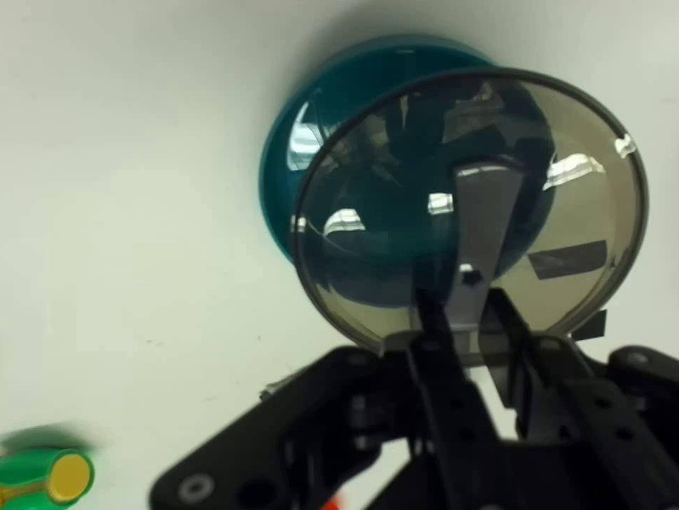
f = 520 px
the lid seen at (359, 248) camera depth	16.3 centimeters
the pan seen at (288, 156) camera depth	20.0 centimeters
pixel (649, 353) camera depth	11.8 centimeters
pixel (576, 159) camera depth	14.8 centimeters
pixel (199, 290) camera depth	27.2 centimeters
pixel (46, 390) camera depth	32.5 centimeters
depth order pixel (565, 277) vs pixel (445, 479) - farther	pixel (565, 277)
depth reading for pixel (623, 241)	16.2 centimeters
